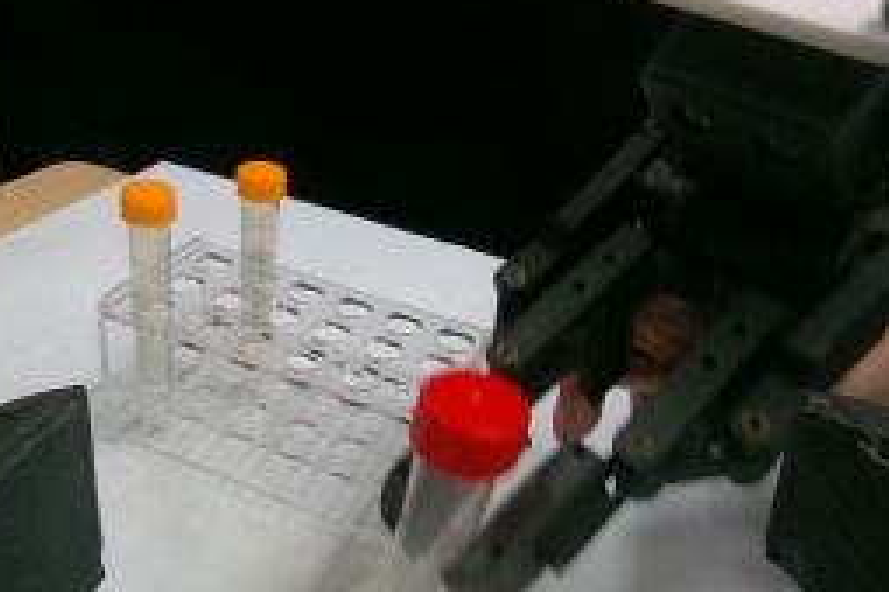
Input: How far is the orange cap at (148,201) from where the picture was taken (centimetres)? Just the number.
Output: 28.9
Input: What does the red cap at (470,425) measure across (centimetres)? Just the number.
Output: 2.0
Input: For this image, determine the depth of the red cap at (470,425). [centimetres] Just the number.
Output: 13.6
